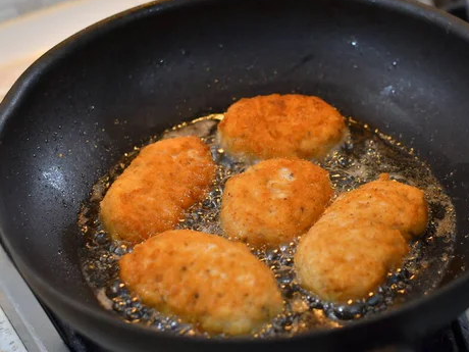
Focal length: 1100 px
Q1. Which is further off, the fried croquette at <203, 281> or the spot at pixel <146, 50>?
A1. the spot at pixel <146, 50>

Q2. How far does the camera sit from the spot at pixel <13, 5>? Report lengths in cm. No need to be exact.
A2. 76 cm

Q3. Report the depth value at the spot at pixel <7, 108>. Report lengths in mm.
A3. 574 mm

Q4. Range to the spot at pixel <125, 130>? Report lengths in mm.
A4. 651 mm

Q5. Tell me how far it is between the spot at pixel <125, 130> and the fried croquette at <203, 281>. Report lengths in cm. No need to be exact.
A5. 15 cm

